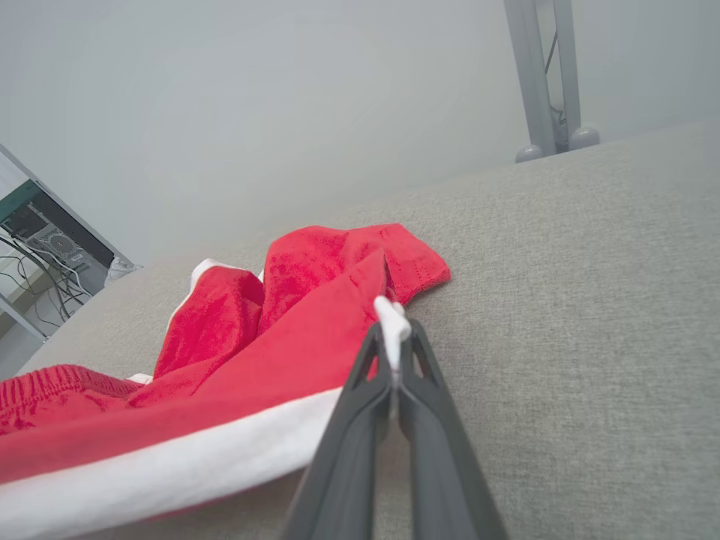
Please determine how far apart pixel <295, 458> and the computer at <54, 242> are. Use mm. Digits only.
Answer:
1631
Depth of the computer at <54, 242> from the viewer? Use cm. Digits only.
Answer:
136.8
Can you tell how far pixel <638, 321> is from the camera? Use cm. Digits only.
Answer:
14.2
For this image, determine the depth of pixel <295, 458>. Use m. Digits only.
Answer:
0.125
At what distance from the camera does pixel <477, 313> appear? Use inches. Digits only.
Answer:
7.3
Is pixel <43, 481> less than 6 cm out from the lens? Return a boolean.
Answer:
false
